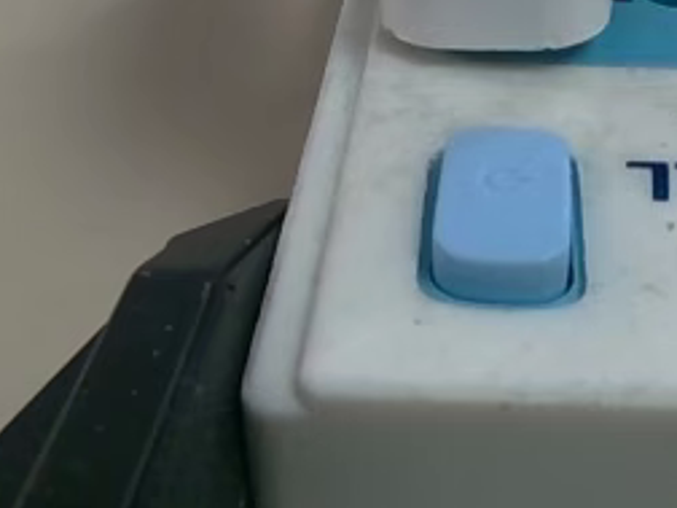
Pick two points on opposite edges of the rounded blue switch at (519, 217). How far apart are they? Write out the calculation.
True size ≈ 1.1 cm
Edge pixels: (431, 217), (573, 217)
Size in pixels = 573 - 431 = 142 px
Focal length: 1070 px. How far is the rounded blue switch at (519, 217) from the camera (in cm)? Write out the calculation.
Depth = focal length · true size / size in pixels = 1070 · 1.1 / 142 = 8.3 cm
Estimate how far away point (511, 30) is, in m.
0.10
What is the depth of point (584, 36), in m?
0.11
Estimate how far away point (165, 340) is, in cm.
7.3
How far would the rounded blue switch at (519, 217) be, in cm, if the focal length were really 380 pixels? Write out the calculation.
Depth = focal length · true size / size in pixels = 380 · 1.1 / 142 = 2.9 cm
